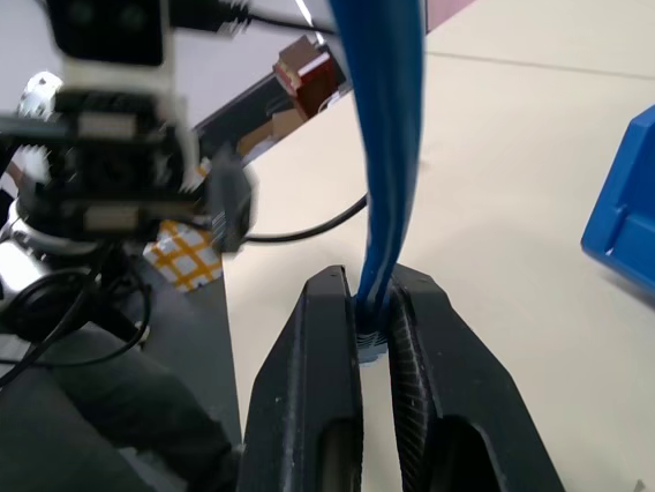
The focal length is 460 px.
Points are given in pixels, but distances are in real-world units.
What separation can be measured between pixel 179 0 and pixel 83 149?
6.6 centimetres

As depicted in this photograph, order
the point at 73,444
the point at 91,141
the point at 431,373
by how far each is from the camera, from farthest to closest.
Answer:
1. the point at 73,444
2. the point at 91,141
3. the point at 431,373

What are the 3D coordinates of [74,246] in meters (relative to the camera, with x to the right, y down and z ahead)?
(-0.173, 0.001, 0.306)

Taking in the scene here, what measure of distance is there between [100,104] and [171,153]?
0.102 feet

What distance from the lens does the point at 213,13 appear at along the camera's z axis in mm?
174

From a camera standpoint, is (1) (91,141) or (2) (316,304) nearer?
(2) (316,304)

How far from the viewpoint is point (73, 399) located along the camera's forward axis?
29.62 inches

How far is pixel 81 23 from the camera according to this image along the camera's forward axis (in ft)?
0.509

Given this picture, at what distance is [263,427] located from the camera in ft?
0.198

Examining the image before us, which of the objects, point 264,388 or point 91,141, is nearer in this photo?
point 264,388

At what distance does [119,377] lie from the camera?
80.4 centimetres

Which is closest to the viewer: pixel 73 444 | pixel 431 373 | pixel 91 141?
pixel 431 373

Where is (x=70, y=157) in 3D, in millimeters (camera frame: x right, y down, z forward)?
(-96, -33, 167)

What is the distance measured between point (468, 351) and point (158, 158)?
0.494 ft

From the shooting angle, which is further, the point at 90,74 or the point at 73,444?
the point at 73,444

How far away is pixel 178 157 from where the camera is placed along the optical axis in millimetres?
185

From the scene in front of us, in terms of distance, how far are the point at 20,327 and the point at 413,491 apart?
330 millimetres

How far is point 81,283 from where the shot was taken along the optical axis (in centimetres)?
31.2

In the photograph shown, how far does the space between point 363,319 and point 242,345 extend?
286 millimetres

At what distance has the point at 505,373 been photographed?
0.217 feet

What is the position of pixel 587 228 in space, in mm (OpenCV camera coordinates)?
(121, -8, 214)

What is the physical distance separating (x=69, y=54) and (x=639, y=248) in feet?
0.778

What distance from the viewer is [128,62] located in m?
0.171
